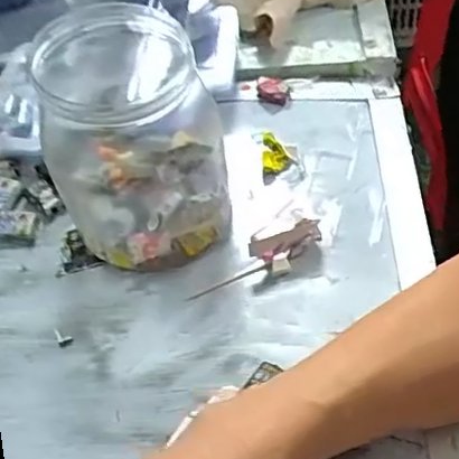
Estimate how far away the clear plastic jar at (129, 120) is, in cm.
38.9
